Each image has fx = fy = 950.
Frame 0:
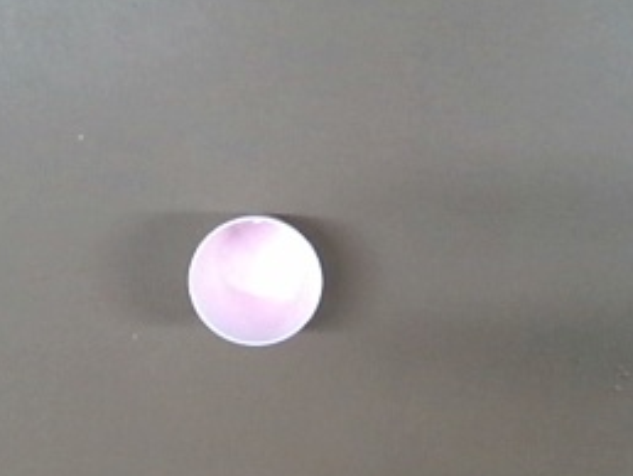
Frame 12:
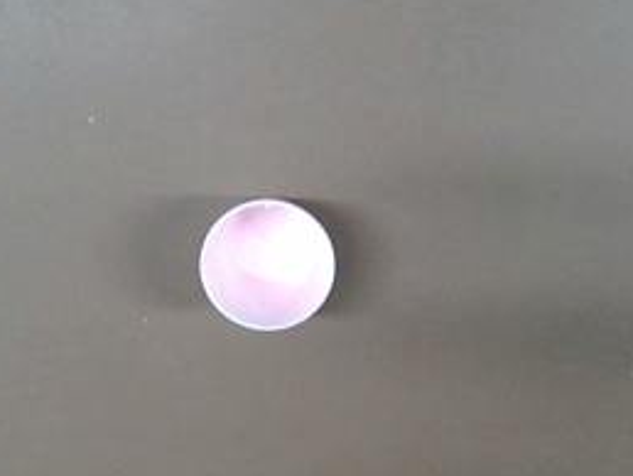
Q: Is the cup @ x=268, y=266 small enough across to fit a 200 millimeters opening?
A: Yes
